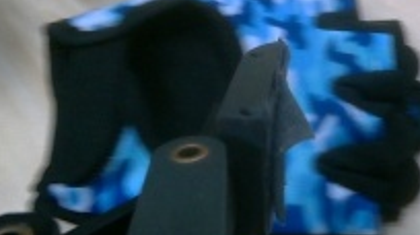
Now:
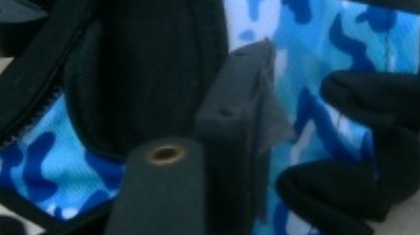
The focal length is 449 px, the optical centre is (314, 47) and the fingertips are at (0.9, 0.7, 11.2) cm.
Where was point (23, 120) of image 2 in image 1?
[104, 153]
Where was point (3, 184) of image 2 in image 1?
[93, 211]
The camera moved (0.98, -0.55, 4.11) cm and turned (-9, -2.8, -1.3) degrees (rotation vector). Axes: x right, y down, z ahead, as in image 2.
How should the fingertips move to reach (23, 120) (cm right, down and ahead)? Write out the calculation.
In image 1: (104, 153)
Lens distortion: small
Without the rotation = (104, 153) rotated by (9, 2.8, 1.3) degrees = (133, 75)
Shift in x = 133 − 23 = 110 px
Pixels from centre = 133 − 314 = -181 px
Depth = (focal length × move right − pixels from centre × move ahead) / shift = (449 × 0.98 − (-181) × 4.11) / 110 = (440.02 − (-743.91)) / 110 = 1183.93 / 110 = 10.8 cm
Right of the camera = (x − centre x) × depth / focal length = (23 − 314) × 10.8 / 449 = -7.0 cm
Down from the camera = (y − centre y) × depth / focal length = (120 − 47) × 10.8 / 449 = 1.8 cm
Offset = (right, down, depth) − fingertips = (-7.0, 1.8, 10.8) − (0.9, 0.7, 11.2) = (-7.9, 1.1, -0.4) cm
Between the fingers? no
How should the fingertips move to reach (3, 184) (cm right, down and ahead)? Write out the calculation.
In image 1: (93, 211)
Lens distortion: small
Without the rotation = (93, 211) rotated by (9, 2.8, 1.3) degrees = (125, 128)
Shift in x = 125 − 3 = 122 px
Pixels from centre = 125 − 314 = -189 px
Depth = (focal length × move right − pixels from centre × move ahead) / shift = (449 × 0.98 − (-189) × 4.11) / 122 = (440.02 − (-776.79)) / 122 = 1216.81 / 122 = 10.0 cm
Right of the camera = (x − centre x) × depth / focal length = (3 − 314) × 10.0 / 449 = -6.9 cm
Down from the camera = (y − centre y) × depth / focal length = (184 − 47) × 10.0 / 449 = 3.1 cm
Offset = (right, down, depth) − fingertips = (-6.9, 3.1, 10.0) − (0.9, 0.7, 11.2) = (-7.8, 2.4, -1.2) cm
Between the fingers? no
